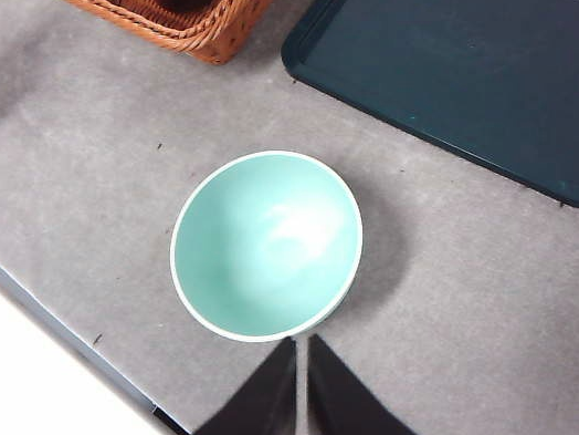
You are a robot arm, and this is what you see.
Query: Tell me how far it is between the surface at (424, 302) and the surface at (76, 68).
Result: 37.6 cm or so.
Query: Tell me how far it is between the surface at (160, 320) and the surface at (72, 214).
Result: 12.5 cm or so.
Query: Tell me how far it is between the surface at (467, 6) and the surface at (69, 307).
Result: 37.9 cm or so.
